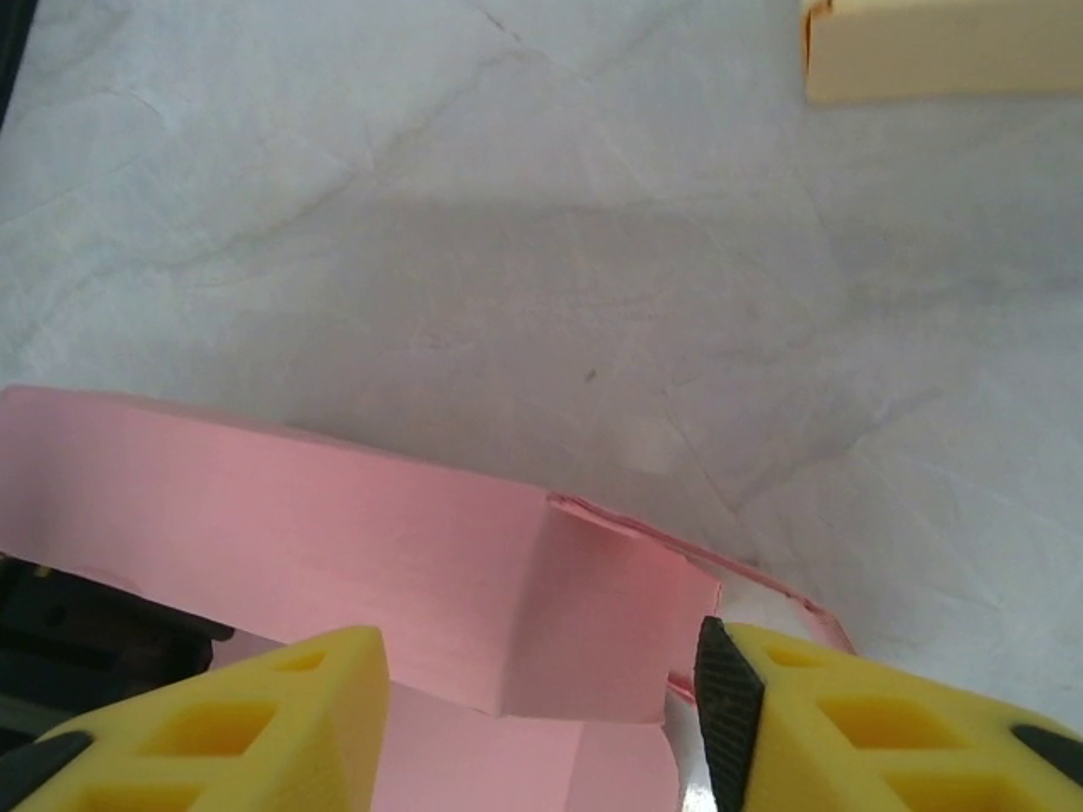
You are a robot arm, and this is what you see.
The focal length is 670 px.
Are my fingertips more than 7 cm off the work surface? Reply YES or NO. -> YES
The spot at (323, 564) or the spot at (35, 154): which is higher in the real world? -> The spot at (323, 564)
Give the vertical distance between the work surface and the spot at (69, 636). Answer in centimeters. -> 10.0 cm
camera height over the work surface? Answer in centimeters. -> 20.9 cm
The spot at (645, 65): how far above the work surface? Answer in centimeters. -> 0.0 cm
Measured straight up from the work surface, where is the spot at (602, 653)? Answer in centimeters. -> 7.7 cm
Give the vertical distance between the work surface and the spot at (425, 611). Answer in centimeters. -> 10.4 cm
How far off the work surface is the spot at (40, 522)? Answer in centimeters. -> 10.7 cm
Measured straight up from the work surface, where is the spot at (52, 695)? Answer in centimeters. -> 11.0 cm
